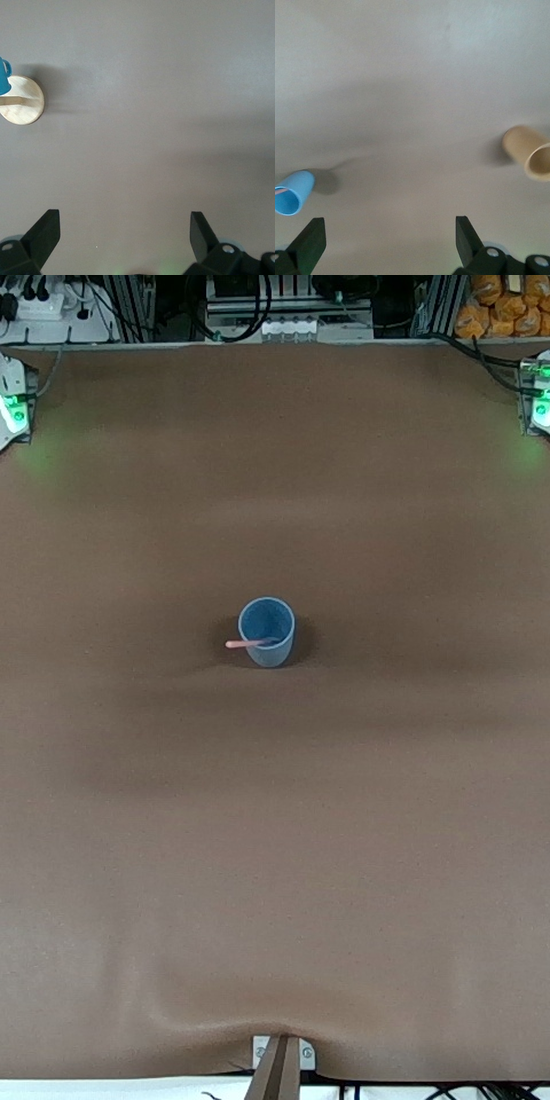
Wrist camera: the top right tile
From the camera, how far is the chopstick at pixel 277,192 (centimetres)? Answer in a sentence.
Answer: Looking through the camera, the chopstick at pixel 277,192 is about 48.6 centimetres away.
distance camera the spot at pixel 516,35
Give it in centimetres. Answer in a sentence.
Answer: The distance between the lens and the spot at pixel 516,35 is 46.8 centimetres.
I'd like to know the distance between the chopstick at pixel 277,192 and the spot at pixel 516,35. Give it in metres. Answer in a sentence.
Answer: The Euclidean distance from the chopstick at pixel 277,192 to the spot at pixel 516,35 measures 0.621 metres.
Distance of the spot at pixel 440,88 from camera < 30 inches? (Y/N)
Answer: Y
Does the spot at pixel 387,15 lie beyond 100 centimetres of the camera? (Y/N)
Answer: N
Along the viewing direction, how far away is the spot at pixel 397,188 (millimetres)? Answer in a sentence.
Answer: From where the picture was taken, the spot at pixel 397,188 is about 601 millimetres away.
